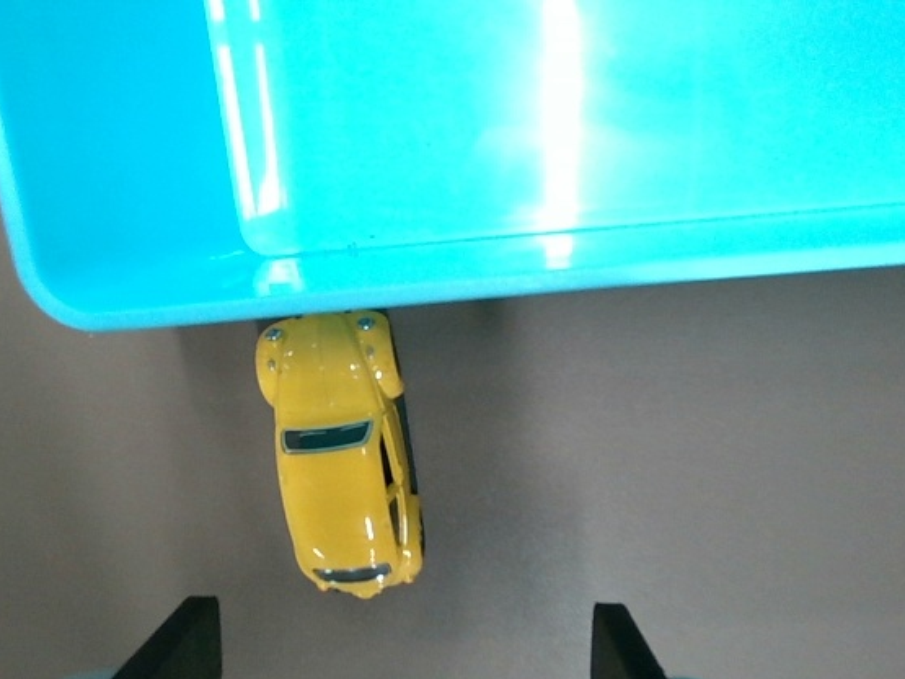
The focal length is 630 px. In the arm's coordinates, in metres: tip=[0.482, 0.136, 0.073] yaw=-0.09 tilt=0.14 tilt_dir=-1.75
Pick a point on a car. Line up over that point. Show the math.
Car: at (341, 474)
Going straight down, the gripper lands at: (420, 528)
Offset right in the image ≈ -0.025 m
Offset up in the image ≈ 0.028 m
Image right, in the arm's axes = (cos(yaw), sin(yaw)) = (cos(-0.09), sin(-0.09)) = (0.996, -0.090)
Image up, in the arm's axes = (-sin(yaw), cos(yaw)) = (0.090, 0.996)
Move = offset right × image right + offset up × image up = -0.025 × (0.996, -0.090) + 0.028 × (0.090, 0.996) = (-0.022, 0.030) m
Target = tip + move = (0.482, 0.136) + (-0.022, 0.030) = (0.460, 0.166) m
Distance to move = √((-0.022)² + 0.030²) = 0.037 m
Lined up to begin with (within 0.02 m)? 0.037 ≥ 0.02, so no
